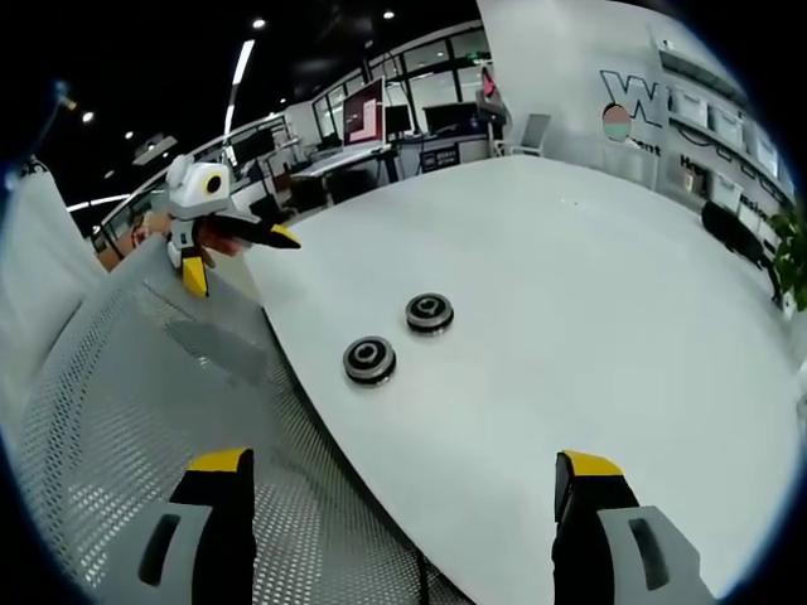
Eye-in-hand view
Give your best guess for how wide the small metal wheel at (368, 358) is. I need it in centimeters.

4.3

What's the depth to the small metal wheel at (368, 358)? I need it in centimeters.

20.6

